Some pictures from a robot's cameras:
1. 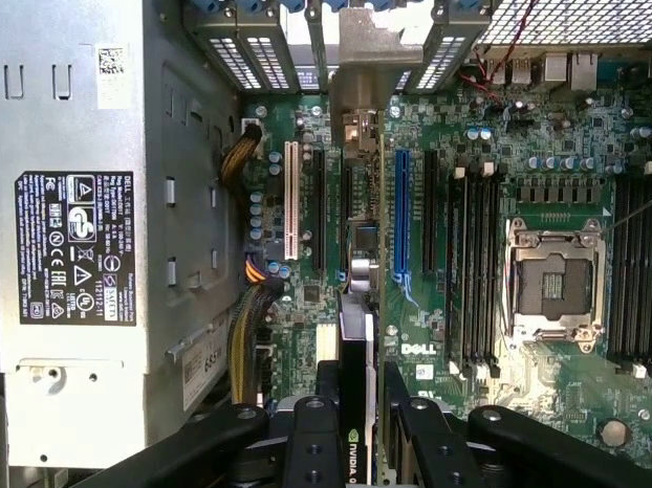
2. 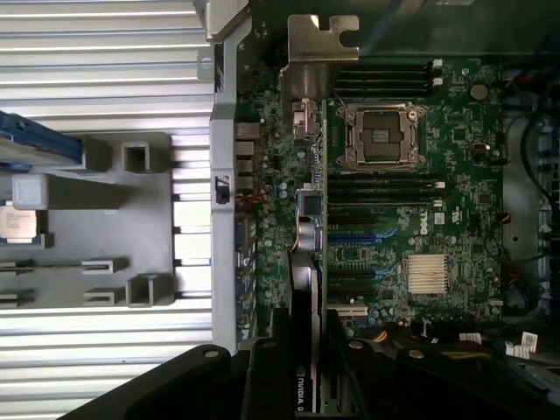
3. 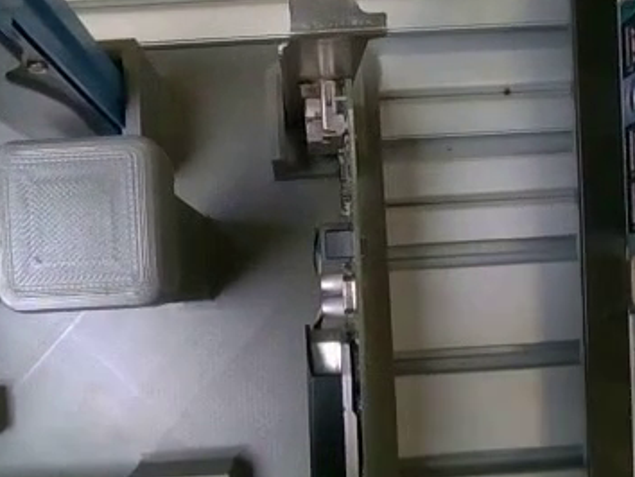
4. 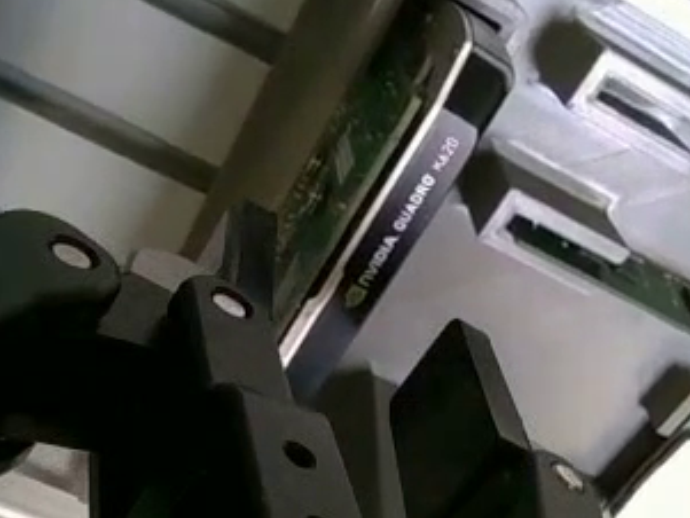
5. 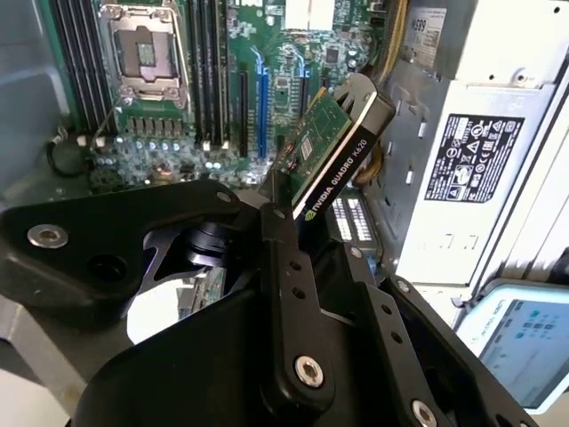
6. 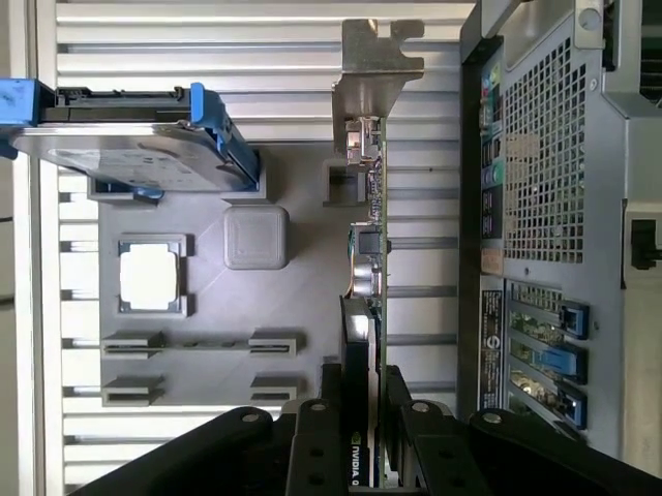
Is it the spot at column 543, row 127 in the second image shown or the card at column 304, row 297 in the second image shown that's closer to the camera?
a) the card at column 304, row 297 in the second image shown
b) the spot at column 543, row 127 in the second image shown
a)
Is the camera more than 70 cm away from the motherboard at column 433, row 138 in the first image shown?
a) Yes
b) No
b)
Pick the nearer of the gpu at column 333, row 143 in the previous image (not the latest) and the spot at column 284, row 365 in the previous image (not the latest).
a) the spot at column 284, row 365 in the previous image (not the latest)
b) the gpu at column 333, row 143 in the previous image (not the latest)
a)
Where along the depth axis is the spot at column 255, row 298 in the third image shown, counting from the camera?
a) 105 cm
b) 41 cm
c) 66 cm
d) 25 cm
d)
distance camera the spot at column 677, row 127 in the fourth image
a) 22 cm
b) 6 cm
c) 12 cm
a)
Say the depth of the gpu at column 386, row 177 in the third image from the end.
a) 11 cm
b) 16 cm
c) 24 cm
b)
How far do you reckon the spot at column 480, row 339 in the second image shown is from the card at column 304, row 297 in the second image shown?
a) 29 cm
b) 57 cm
a)
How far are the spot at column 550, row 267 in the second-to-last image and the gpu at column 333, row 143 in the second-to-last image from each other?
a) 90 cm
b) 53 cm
b)
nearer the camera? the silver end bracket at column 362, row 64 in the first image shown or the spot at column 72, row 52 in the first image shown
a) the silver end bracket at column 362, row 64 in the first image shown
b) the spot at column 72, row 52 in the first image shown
a)
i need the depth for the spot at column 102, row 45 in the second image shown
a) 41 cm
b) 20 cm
a)
